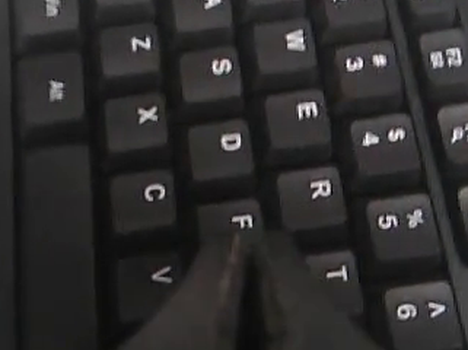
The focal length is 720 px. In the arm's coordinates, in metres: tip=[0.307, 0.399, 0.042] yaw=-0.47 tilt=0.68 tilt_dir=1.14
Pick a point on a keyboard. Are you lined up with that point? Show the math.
Keyboard: at (264, 40)
Going straight down, the gripper lands at: (248, 331)
Gap right in the image ≈ 0.004 m
Gap up in the image ≈ 0.068 m
Image right, in the arm's axes = (cos(yaw), sin(yaw)) = (cos(-0.47), sin(-0.47)) = (0.892, -0.453)
Image up, in the arm's axes = (-sin(yaw), cos(yaw)) = (0.453, 0.892)
Move = gap right × image right + gap up × image up = 0.004 × (0.892, -0.453) + 0.068 × (0.453, 0.892) = (0.034, 0.059) m
Target = tip + move = (0.307, 0.399) + (0.034, 0.059) = (0.341, 0.458) m
Distance to move = √(0.034² + 0.059²) = 0.068 m
Lined up (within 0.02 m)? 0.068 ≥ 0.02, so no
